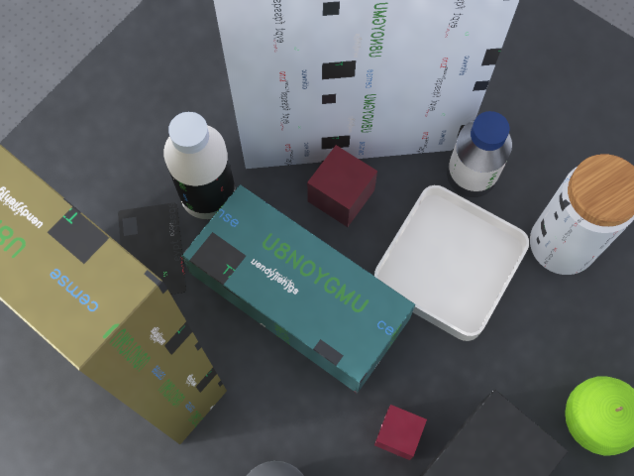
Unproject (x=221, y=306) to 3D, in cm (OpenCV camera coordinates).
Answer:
(-8.4, 6.0, 75.4)

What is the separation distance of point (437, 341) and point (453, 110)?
0.198 metres

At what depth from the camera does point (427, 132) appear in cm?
76.3

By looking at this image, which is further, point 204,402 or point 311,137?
point 311,137

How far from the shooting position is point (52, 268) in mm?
429

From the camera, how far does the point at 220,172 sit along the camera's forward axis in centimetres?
70.9

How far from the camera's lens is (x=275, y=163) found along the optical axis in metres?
0.792

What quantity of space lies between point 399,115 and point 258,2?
20.6 centimetres

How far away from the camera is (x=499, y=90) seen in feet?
2.710

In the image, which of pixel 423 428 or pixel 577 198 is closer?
pixel 577 198

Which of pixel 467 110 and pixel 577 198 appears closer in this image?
pixel 577 198

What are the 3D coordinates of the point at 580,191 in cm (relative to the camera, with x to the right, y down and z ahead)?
(19.7, -3.5, 64.6)

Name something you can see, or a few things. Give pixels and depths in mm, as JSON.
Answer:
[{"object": "block", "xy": [341, 185], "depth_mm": 745}, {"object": "card", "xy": [156, 242], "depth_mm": 773}]

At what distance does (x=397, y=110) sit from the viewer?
718 millimetres

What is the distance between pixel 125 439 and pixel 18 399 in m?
0.099

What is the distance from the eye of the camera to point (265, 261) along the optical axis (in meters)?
0.715

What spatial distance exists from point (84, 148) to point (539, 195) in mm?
424

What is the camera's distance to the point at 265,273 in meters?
0.711
